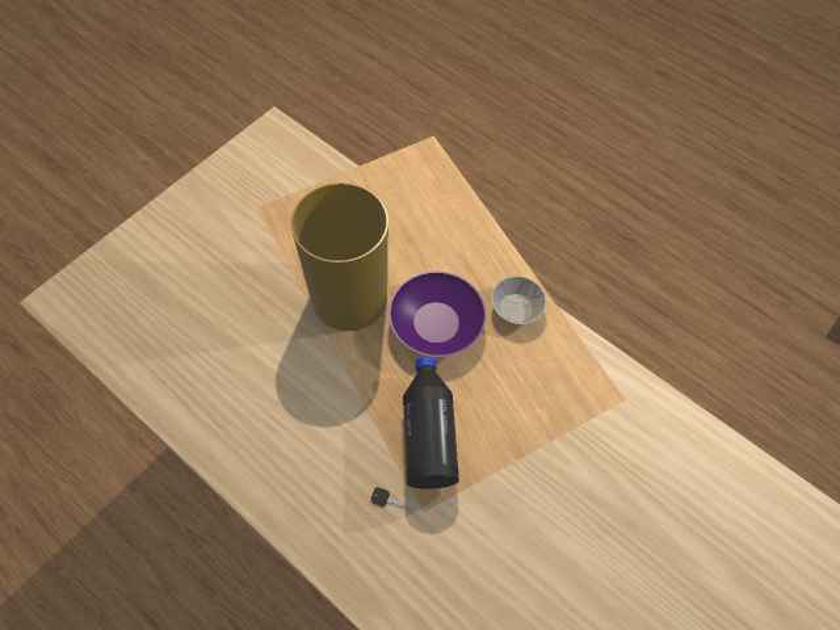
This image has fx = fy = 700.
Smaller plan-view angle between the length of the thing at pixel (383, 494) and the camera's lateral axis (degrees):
20
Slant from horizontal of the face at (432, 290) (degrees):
35
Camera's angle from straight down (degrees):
28
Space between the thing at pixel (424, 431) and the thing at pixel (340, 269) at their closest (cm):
10.1
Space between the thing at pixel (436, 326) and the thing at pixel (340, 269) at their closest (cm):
1.0
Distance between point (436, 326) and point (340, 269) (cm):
22.3
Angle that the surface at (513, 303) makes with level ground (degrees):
0
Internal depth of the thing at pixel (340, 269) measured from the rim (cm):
19.6
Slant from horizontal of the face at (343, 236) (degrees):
89
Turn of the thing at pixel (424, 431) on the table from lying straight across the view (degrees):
87
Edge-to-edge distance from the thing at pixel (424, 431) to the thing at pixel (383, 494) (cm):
2.3
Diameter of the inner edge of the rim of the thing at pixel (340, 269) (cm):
12.2
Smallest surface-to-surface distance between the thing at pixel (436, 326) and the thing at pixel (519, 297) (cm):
1.5
